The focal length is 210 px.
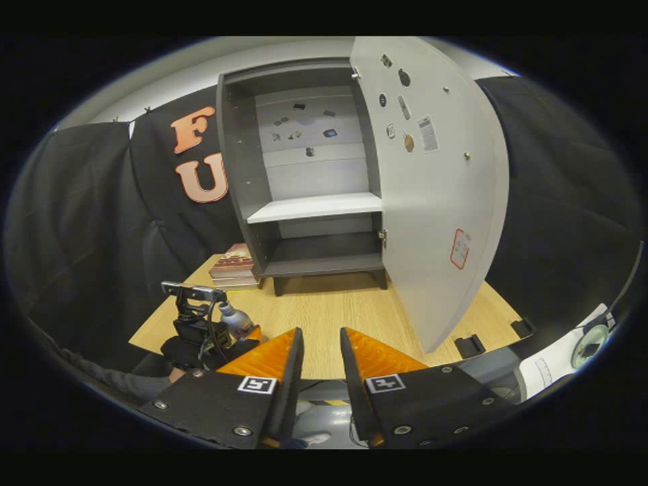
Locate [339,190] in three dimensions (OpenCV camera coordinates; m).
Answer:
(0.066, -0.247, 0.822)

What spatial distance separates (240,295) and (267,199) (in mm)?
414

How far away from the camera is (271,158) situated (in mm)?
739

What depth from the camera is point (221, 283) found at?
2.256 ft

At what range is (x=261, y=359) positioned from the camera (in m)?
0.093

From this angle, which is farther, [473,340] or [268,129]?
[268,129]

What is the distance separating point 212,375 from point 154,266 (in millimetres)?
1199

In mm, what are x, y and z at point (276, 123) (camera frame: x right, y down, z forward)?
(-185, -560, 665)

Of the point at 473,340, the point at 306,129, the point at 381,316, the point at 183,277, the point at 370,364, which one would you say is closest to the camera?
the point at 370,364

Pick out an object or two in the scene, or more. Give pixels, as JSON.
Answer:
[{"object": "bottle", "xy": [231, 318]}, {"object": "door", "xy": [433, 189]}]

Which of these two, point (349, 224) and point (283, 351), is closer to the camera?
point (283, 351)

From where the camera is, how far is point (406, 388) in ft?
0.177

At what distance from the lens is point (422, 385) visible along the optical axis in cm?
5.4

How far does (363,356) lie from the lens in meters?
0.097

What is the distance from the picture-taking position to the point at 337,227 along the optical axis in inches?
34.92

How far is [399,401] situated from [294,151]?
2.799ft

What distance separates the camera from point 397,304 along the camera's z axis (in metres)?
0.535

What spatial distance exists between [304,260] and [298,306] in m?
0.174
